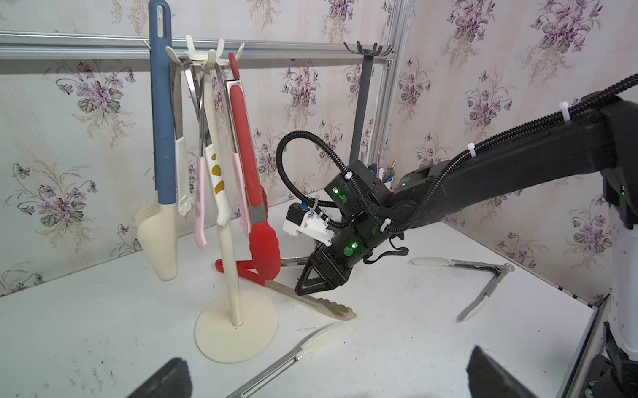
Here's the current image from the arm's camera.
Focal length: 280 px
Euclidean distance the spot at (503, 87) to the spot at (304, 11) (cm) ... 53.0
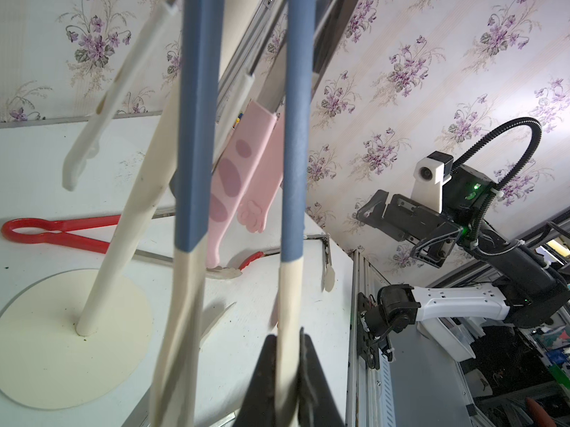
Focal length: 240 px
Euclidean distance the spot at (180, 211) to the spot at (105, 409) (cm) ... 30.8
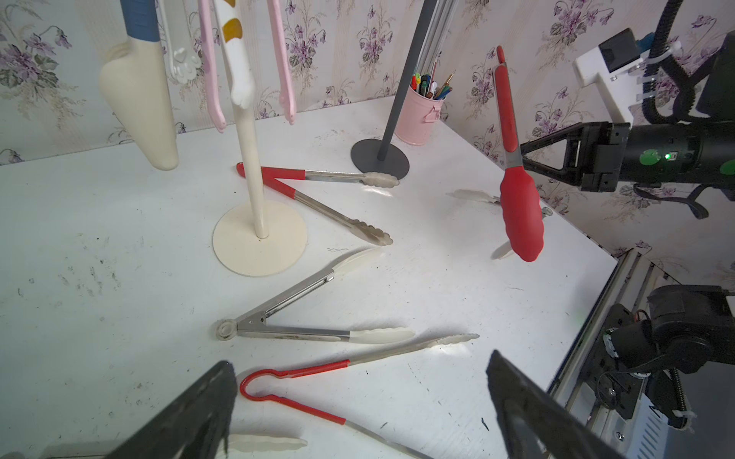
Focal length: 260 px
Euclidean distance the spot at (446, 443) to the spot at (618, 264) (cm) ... 56.8
